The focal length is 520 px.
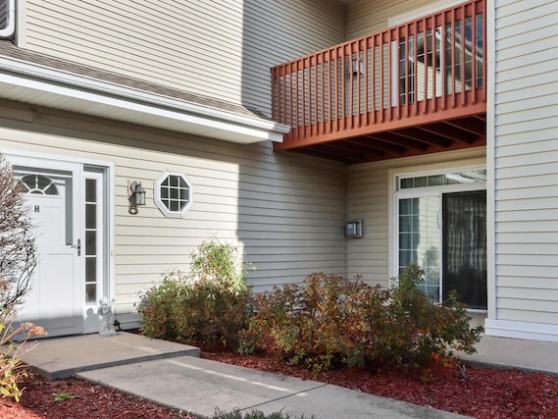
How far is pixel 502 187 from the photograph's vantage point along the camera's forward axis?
5.81m

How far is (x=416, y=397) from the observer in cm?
361

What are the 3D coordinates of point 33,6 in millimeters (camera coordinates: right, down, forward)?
(-2706, -2240, 5655)

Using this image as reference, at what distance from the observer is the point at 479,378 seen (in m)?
4.12

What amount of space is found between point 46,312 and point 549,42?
6041mm

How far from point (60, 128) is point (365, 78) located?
3.92 meters

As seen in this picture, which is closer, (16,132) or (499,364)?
(499,364)

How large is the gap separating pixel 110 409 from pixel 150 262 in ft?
10.5

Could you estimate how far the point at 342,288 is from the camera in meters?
4.38

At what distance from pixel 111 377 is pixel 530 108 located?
4.93 meters

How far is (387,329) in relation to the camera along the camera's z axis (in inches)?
160

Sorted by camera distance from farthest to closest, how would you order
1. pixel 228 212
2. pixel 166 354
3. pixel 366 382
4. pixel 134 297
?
pixel 228 212, pixel 134 297, pixel 166 354, pixel 366 382

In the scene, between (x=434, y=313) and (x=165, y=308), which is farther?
(x=165, y=308)

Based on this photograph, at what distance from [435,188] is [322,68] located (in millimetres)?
2585

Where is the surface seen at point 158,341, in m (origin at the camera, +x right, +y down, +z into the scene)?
(-1.24, 1.36, 5.29)

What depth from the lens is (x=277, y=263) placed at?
810cm

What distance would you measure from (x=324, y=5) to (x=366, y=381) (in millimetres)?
7275

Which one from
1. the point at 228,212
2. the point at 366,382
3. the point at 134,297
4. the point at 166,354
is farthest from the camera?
the point at 228,212

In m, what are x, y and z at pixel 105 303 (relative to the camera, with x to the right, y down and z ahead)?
(-1.90, 1.03, 5.62)

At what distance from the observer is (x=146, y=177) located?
255 inches

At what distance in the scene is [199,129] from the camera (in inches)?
265

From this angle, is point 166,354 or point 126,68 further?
point 126,68

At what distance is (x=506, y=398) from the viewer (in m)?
3.62
